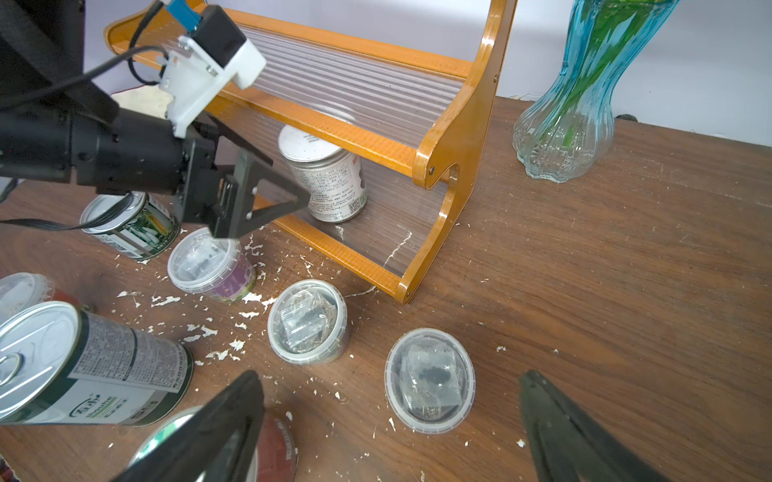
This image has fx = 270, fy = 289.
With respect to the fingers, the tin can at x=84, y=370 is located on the left.
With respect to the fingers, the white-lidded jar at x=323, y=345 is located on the left.
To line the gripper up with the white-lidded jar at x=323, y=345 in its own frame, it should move 0.055m left and 0.090m down.
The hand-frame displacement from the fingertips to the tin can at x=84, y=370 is 0.215m left, 0.078m down and 0.066m forward.
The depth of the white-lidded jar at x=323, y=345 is 0.224m.
